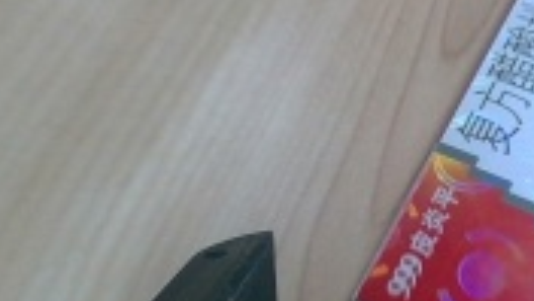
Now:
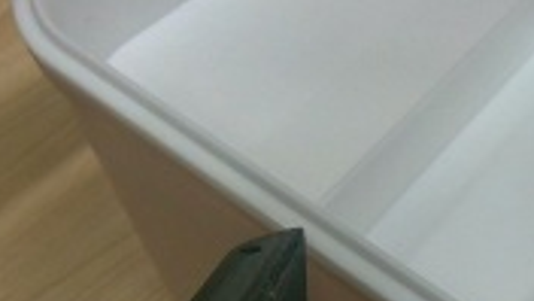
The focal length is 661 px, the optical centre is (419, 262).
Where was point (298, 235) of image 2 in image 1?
on the gripper
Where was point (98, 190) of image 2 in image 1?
out of view
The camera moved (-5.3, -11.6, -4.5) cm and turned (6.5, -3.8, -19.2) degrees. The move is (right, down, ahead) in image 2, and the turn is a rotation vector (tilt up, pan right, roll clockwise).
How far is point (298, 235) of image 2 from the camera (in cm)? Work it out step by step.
Same point in image 1: it moves with the camera, so can't triangulate
Depth ≈ 9.6 cm
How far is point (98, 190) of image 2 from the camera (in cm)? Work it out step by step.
Same point in image 1: out of view, so can't triangulate
Depth ≈ 25.4 cm
